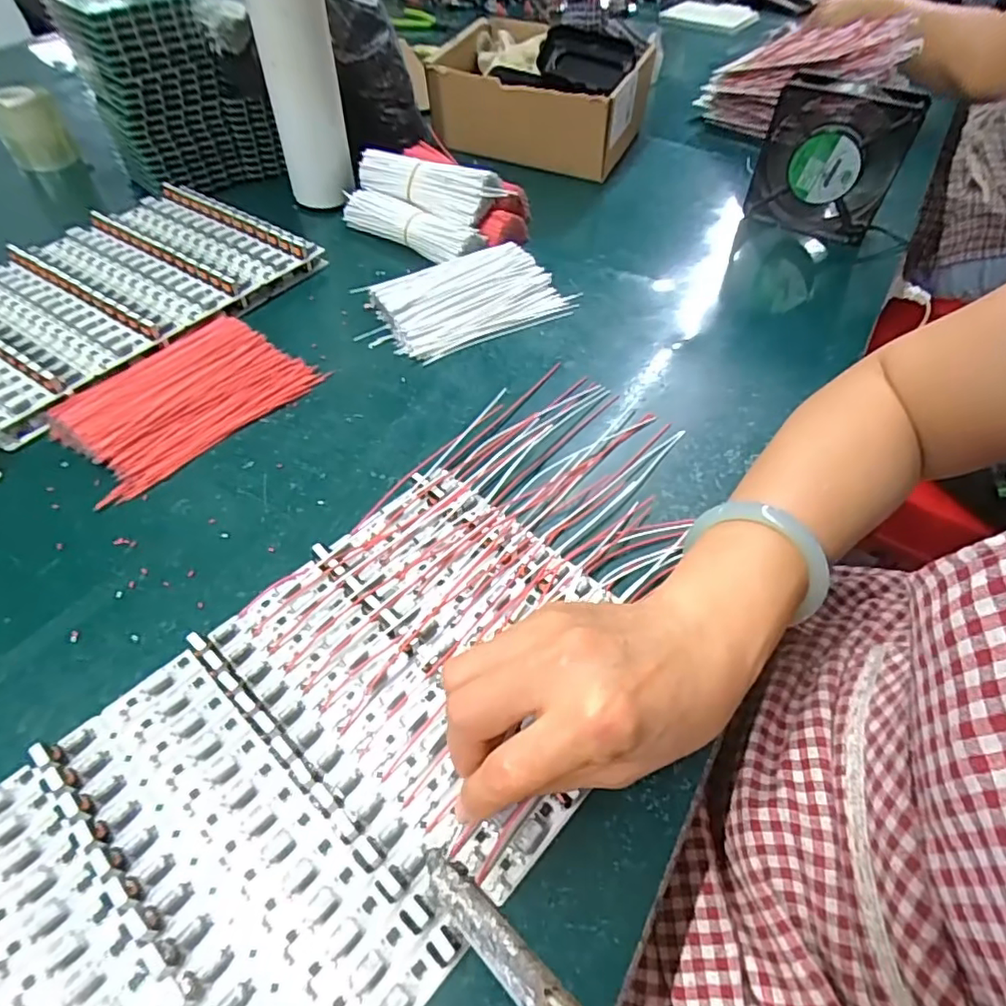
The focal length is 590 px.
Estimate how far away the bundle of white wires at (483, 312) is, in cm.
49.5
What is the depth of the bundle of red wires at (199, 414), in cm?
41.4
